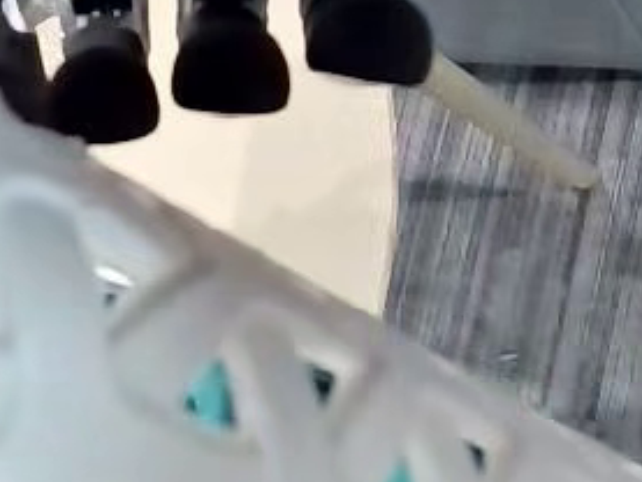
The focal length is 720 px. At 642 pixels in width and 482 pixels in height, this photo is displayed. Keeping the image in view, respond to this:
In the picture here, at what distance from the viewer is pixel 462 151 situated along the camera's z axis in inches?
35.03

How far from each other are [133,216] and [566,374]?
813 millimetres

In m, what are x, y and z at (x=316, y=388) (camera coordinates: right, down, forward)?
(-0.001, 0.015, 0.077)

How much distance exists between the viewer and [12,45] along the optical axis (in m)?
0.090

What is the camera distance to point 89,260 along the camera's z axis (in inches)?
2.54

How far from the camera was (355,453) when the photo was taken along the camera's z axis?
7.9cm

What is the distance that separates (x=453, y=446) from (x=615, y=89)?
32.97 inches

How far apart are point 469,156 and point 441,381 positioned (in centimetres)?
81.2

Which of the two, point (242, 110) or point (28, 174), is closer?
point (28, 174)

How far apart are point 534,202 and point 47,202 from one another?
84.0cm

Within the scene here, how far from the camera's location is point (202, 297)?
0.231ft

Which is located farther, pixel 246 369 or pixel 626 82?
pixel 626 82

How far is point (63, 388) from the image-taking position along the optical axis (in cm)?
5.9

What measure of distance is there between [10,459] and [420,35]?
8.6cm

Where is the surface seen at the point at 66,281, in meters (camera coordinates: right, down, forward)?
(-0.022, 0.004, 0.062)

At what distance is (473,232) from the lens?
87.8cm

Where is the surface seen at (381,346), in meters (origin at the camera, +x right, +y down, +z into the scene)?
(0.007, 0.012, 0.092)

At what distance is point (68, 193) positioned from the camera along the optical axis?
0.065m

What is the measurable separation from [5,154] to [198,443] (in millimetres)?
30

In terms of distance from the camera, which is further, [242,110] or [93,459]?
[242,110]

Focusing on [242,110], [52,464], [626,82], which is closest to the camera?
[52,464]

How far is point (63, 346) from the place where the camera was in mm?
60

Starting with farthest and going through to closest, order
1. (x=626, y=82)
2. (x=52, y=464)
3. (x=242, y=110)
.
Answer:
(x=626, y=82)
(x=242, y=110)
(x=52, y=464)
